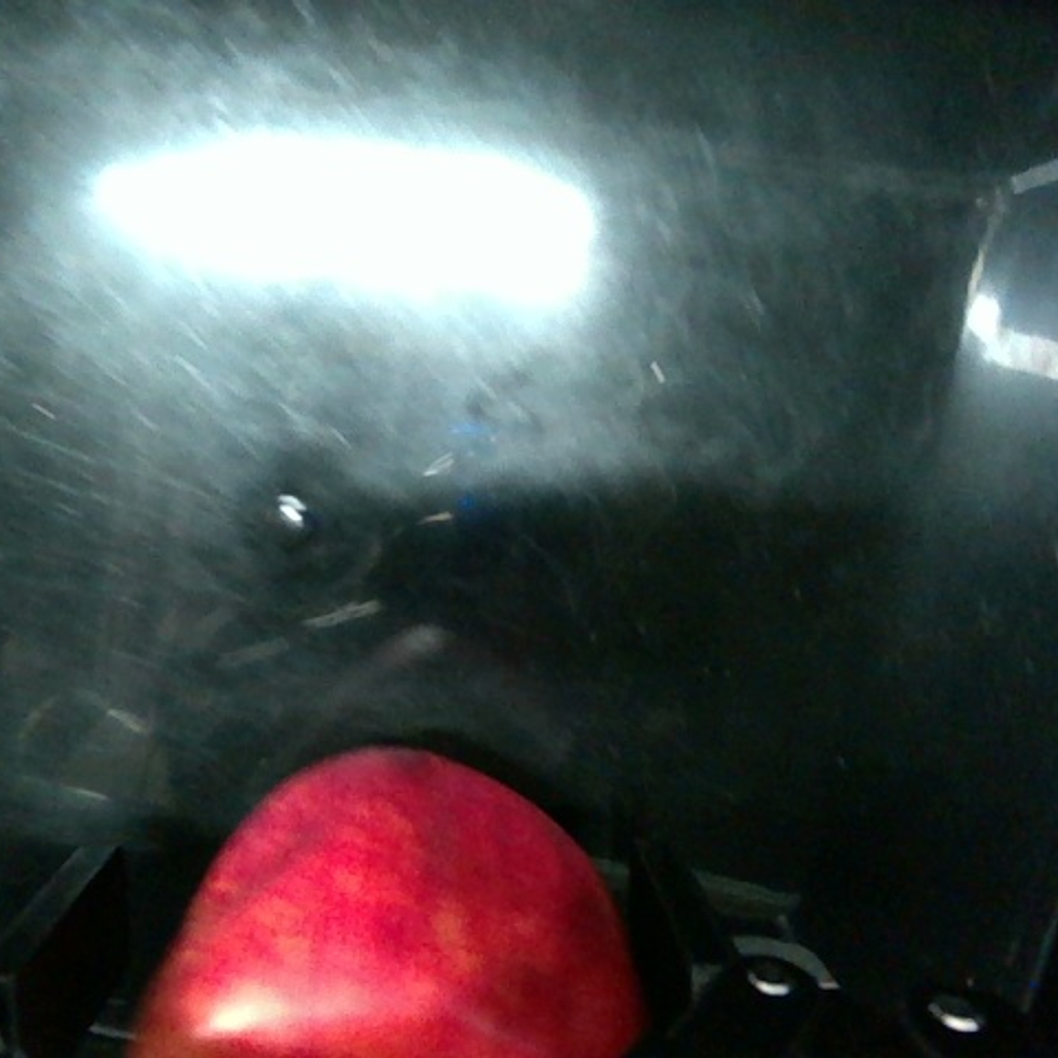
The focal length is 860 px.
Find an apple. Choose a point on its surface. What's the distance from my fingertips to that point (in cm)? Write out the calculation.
Where the fingertips would meet: at (383, 861), depth ≈ 16.4 cm
Apple: at (397, 909), depth ≈ 10.6 cm
Forward = object depth - fingertip depth = 10.6 - 16.4 = -5.8 cm
Right of the fingertips ≈ 0.5 cm
Down from the fingertips ≈ -1.6 cm
Straight-line distance = sqrt(forward^2 + right^2 + down^2) = sqrt((-5.8)^2 + 0.5^2 + (-1.6)^2) = 6.0 cm
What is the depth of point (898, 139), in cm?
13.4
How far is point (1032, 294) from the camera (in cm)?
13.7
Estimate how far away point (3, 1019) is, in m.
0.109
